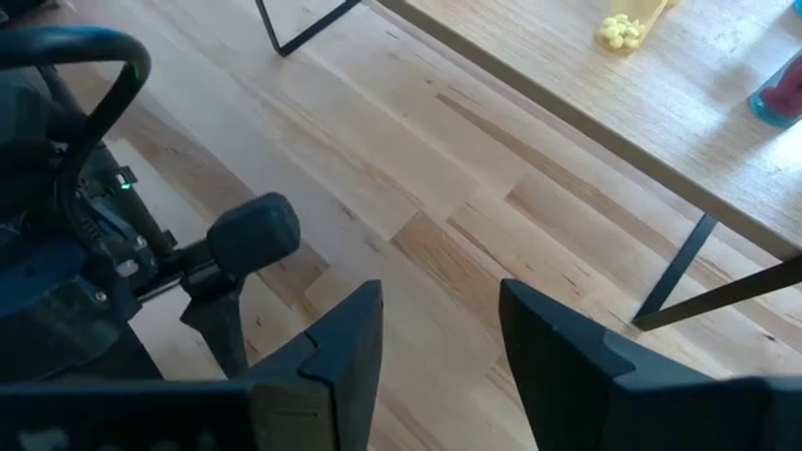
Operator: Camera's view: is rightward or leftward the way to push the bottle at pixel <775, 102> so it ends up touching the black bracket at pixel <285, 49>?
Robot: Leftward.
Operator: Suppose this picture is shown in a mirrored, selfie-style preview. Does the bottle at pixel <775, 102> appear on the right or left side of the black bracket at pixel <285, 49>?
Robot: Left.
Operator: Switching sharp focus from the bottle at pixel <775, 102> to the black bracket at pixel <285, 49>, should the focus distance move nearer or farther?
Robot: Farther.
